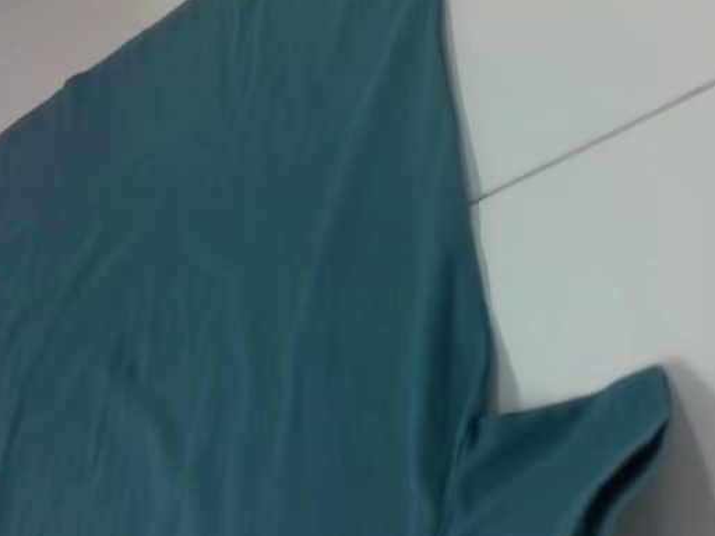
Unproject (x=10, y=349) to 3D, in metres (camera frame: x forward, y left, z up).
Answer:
(0.605, 0.241, -0.057)

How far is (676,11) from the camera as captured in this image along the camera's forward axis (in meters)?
0.383

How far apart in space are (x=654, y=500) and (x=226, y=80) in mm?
415

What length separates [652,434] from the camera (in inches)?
11.59

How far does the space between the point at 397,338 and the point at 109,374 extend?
0.698 ft

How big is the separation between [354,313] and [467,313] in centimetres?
6.7

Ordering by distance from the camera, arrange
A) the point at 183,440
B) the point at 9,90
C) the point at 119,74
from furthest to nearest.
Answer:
the point at 9,90 > the point at 119,74 > the point at 183,440

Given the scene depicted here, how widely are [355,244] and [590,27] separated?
0.157 m

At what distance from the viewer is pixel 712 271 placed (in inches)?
12.44

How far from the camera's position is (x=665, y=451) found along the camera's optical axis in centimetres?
29.4

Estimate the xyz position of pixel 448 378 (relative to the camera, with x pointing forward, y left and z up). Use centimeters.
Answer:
(36.2, -3.9, -4.8)

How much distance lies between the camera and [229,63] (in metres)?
0.601

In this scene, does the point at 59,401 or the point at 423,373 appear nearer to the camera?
the point at 423,373

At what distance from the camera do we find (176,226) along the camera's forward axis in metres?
0.550

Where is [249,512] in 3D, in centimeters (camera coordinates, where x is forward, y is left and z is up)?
(40.2, 5.1, -11.6)

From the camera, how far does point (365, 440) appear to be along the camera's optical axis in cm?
37.8

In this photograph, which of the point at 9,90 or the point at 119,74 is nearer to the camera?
the point at 119,74

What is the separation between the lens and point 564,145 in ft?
1.268

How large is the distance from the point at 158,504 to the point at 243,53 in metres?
0.312

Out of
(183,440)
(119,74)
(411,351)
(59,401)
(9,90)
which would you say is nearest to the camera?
(411,351)

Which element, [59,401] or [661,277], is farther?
[59,401]

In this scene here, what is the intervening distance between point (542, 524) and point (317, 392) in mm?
137

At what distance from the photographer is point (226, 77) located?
23.42 inches
